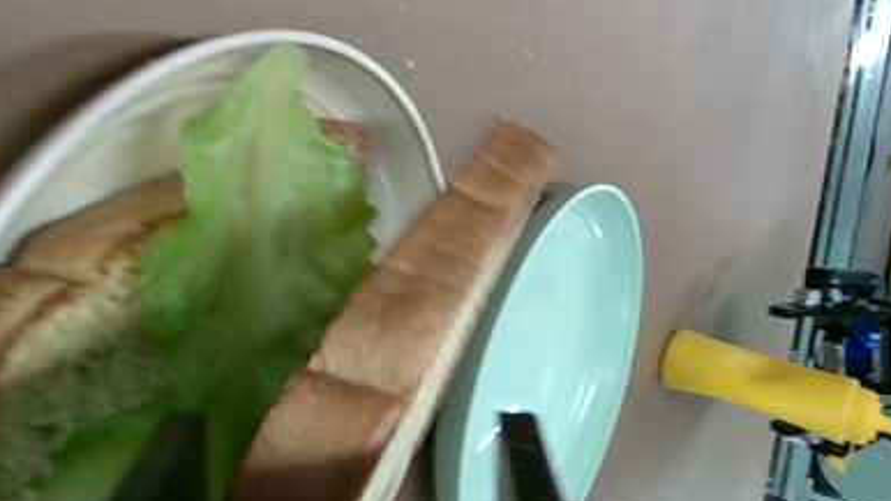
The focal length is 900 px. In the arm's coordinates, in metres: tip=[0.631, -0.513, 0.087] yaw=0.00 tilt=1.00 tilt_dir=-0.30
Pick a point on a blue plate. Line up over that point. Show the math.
Blue plate: pixel (550, 352)
Spot straight below the gripper: (117, 347)
Offset right in the image ~ 0.283 m
Offset up in the image ~ -0.172 m
Image right, in the arm's axes = (cos(yaw), sin(yaw)) = (cos(0.00), sin(0.00)) = (1.000, 0.000)
Image up, in the arm's axes = (-sin(yaw), cos(yaw)) = (0.000, 1.000)
Move = offset right * image right + offset up * image up = 0.283 * (1.000, 0.000) + (-0.172) * (0.000, 1.000) = (0.283, -0.172) m
Goal = tip + move = (0.631, -0.513) + (0.283, -0.172) = (0.914, -0.685) m
Distance to move = sqrt(0.283**2 + (-0.172)**2) = 0.331 m
Lined up before the move (within 0.02 m)? 0.331 >= 0.02, so no
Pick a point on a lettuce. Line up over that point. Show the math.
Lettuce: pixel (243, 287)
Spot straight below the gripper: (117, 347)
Offset right in the image ~ 0.028 m
Offset up in the image ~ 0.005 m
Image right, in the arm's axes = (cos(yaw), sin(yaw)) = (cos(0.00), sin(0.00)) = (1.000, 0.000)
Image up, in the arm's axes = (-sin(yaw), cos(yaw)) = (0.000, 1.000)
Move = offset right * image right + offset up * image up = 0.028 * (1.000, 0.000) + 0.005 * (0.000, 1.000) = (0.028, 0.005) m
Goal = tip + move = (0.631, -0.513) + (0.028, 0.005) = (0.659, -0.508) m
Distance to move = sqrt(0.028**2 + 0.005**2) = 0.028 m
Lined up before the move (within 0.02 m)? 0.028 >= 0.02, so no
